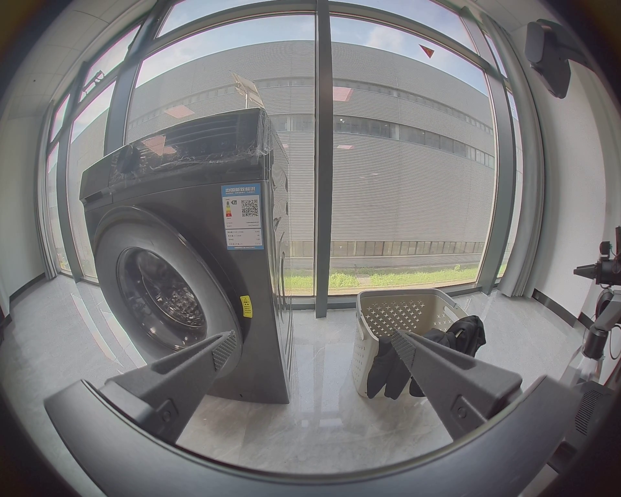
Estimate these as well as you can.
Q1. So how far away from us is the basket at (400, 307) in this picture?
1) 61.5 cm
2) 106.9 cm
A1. 1)

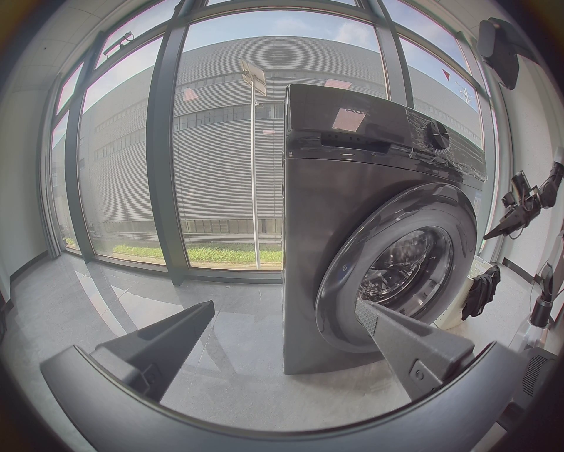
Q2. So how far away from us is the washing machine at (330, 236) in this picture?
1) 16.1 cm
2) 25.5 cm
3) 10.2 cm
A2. 2)

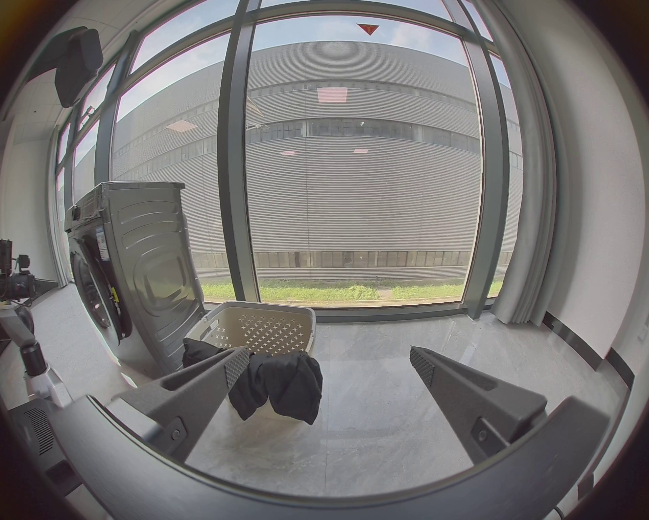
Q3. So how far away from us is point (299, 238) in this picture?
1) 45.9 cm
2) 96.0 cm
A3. 2)

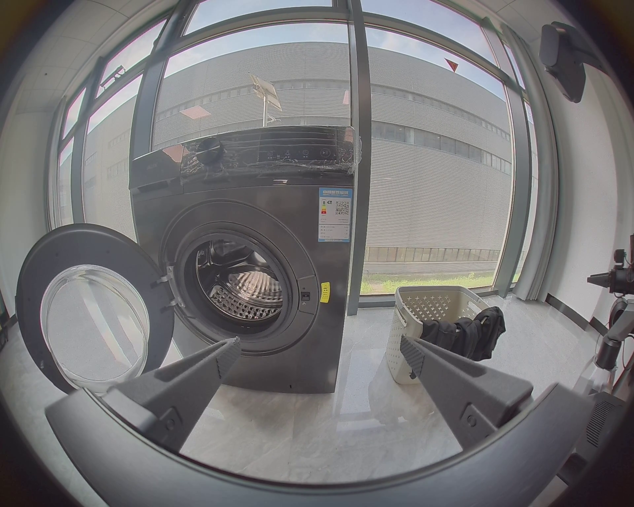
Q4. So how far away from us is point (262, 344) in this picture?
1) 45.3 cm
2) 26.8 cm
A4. 1)

